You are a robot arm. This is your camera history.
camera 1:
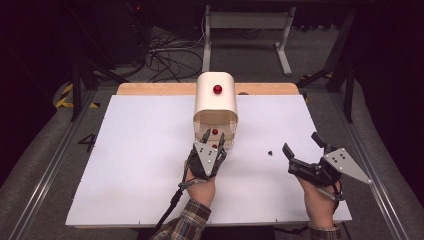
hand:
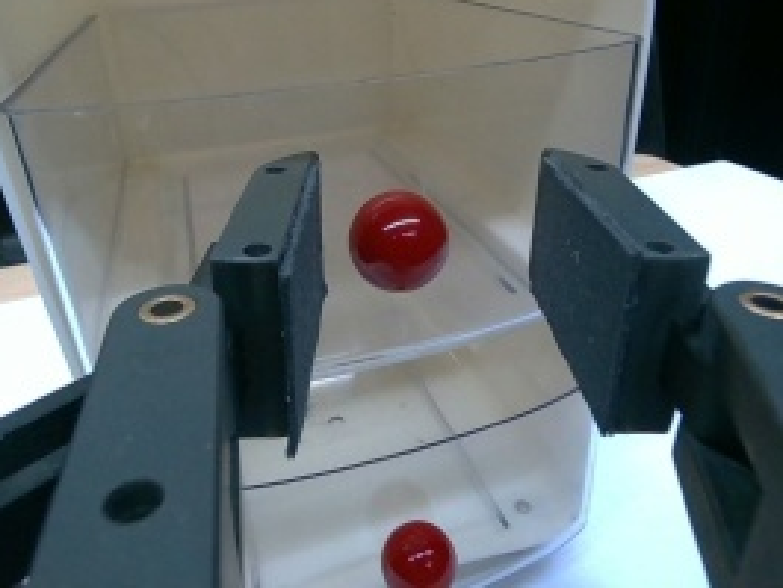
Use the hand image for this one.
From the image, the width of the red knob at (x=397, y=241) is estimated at 15mm.
